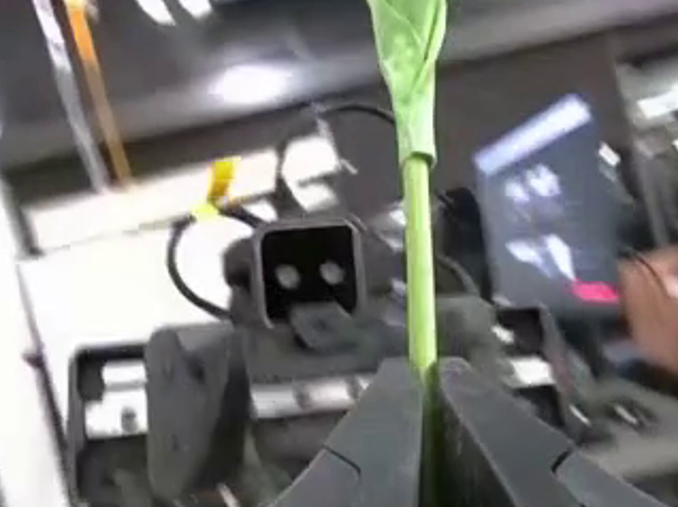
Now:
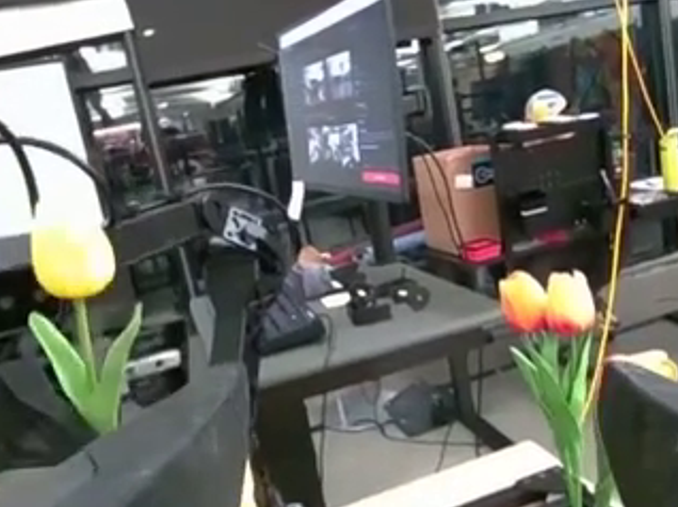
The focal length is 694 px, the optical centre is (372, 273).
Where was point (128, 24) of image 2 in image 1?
[334, 165]
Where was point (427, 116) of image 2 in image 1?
[631, 225]
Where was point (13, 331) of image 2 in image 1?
moved
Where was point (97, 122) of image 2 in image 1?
hidden
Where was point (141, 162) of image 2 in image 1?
hidden
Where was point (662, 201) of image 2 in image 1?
out of view
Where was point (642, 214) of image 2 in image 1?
out of view
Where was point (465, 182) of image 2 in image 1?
out of view
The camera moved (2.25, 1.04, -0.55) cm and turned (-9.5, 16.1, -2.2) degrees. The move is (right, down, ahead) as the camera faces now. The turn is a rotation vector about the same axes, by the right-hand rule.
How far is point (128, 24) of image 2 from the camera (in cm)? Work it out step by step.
Match in image 1: (334, 165)
Lens distortion: small
Without the rotation = (334, 165) rotated by (9.5, -16.1, 2.2) degrees = (130, 26)
Shift in x = 130 - 128 = 2 px, too small to triangulate
Estimated depth ≈ 328.2 cm
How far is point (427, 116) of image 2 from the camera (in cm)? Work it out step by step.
Match in image 1: (631, 225)
Lens distortion: small
Without the rotation = (631, 225) rotated by (9.5, -16.1, 2.2) degrees = (432, 119)
Shift in x = 432 - 427 = 5 px, too small to triangulate
Estimated depth ≈ 381.3 cm
